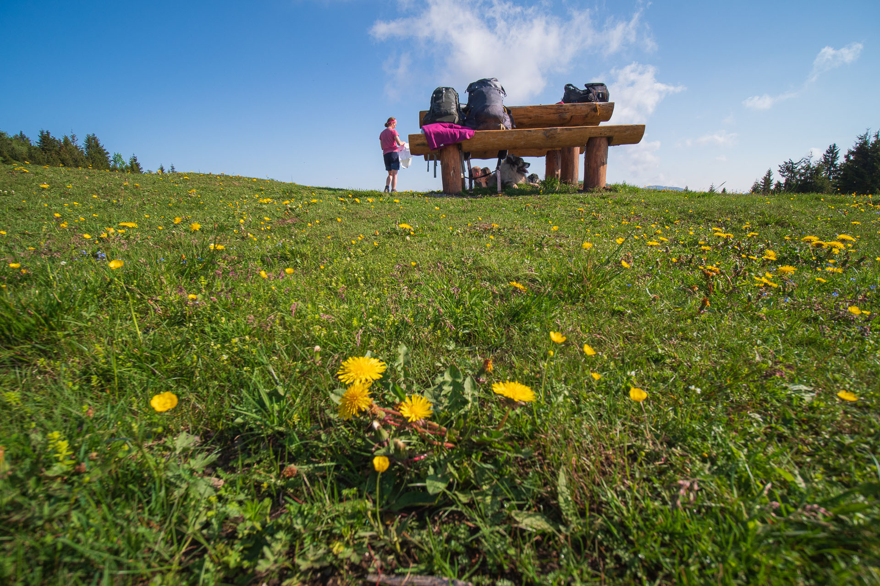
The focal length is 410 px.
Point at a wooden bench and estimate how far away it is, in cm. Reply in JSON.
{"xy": [539, 141], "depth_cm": 438.8}
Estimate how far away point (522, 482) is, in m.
1.269
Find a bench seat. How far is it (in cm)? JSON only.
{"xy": [536, 138], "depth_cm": 437.8}
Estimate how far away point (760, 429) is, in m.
1.328
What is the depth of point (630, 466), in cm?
129.6
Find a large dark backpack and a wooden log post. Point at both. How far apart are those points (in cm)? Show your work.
Large dark backpack: at (486, 106), depth: about 471.6 cm
Wooden log post: at (595, 162), depth: about 449.6 cm
Difference in the image plane: about 138.2 cm
Depth difference = 471.6 - 449.6 = 22.0 cm
Total distance = sqrt(difference in the image plane^2 + depth difference^2) = sqrt(138.2^2 + 22.0^2) = 139.9 cm
